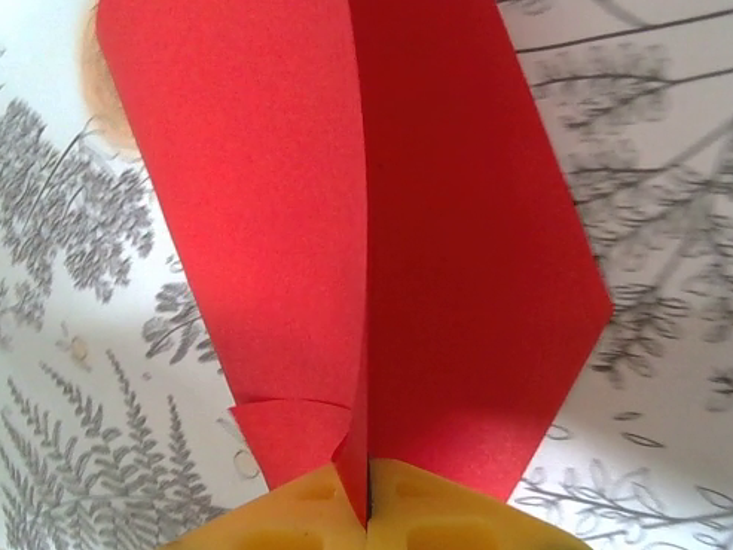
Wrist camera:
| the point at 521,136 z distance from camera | 92 mm |
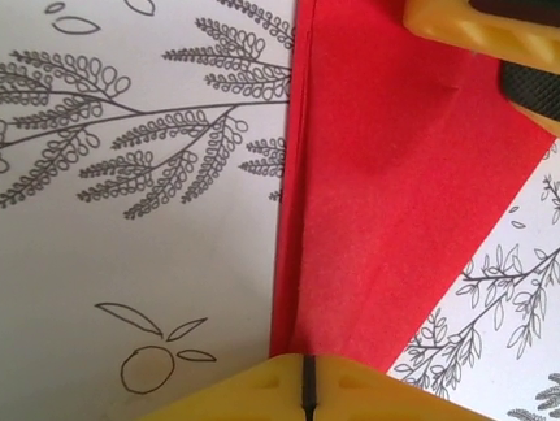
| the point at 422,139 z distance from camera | 105 mm |
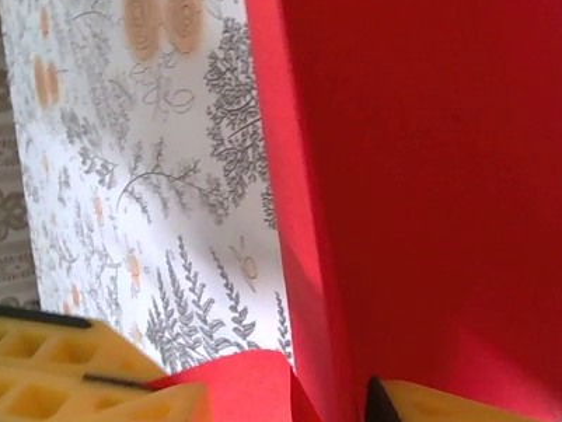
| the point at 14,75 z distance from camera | 489 mm |
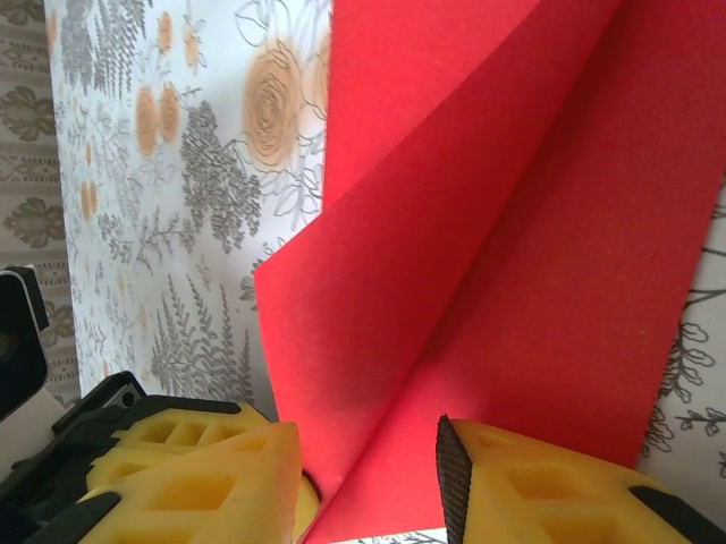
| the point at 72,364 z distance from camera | 644 mm |
